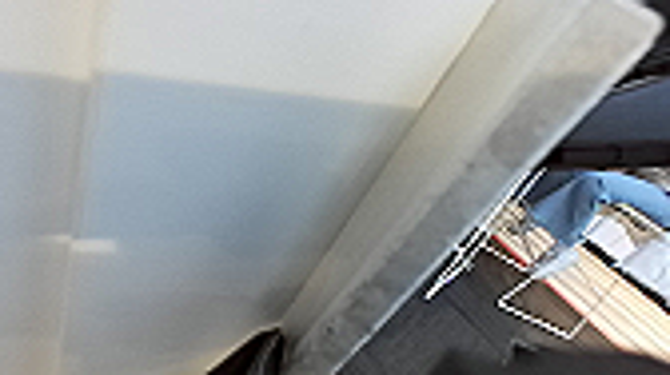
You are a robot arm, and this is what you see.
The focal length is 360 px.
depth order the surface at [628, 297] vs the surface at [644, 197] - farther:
The surface at [628, 297].
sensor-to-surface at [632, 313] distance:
2.58 m.
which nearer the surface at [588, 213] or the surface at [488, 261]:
The surface at [588, 213].
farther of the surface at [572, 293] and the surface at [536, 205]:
The surface at [572, 293].
